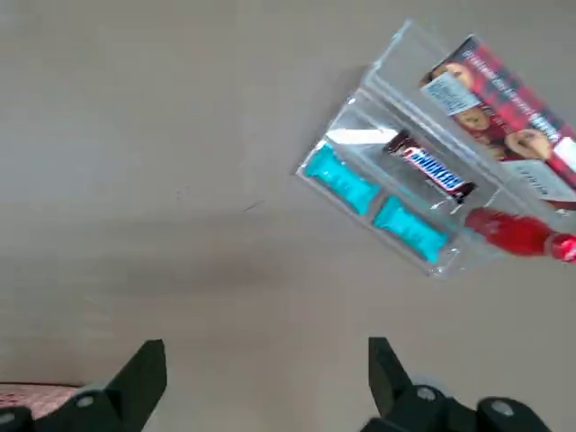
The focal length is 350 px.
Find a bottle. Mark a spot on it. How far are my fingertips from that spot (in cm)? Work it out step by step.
Where the fingertips would meet: at (270, 339), depth ≈ 15.6 cm
Bottle: at (523, 236), depth ≈ 40.5 cm
Forward = object depth - fingertip depth = 40.5 - 15.6 = 24.9 cm
Right of the fingertips ≈ 28.3 cm
Down from the fingertips ≈ -3.3 cm
Straight-line distance = √(forward² + right² + down²) = √(24.9² + 28.3² + (-3.3)²) = 37.8 cm
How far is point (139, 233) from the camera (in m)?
0.620
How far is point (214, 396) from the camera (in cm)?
66.0
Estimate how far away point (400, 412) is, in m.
0.088
